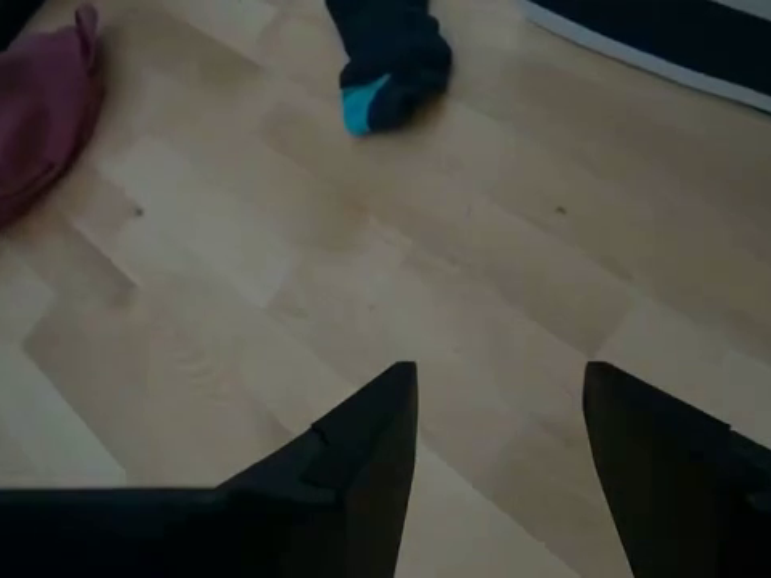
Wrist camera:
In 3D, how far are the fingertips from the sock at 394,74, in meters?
0.262 m.

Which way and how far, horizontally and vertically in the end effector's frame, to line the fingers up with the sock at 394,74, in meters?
Left: 0.047 m; up: 0.068 m.

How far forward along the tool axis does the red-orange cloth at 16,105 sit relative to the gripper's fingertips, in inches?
11.6 in.

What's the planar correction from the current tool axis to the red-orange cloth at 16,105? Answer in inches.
Left: 12.8 in; up: 2.0 in.

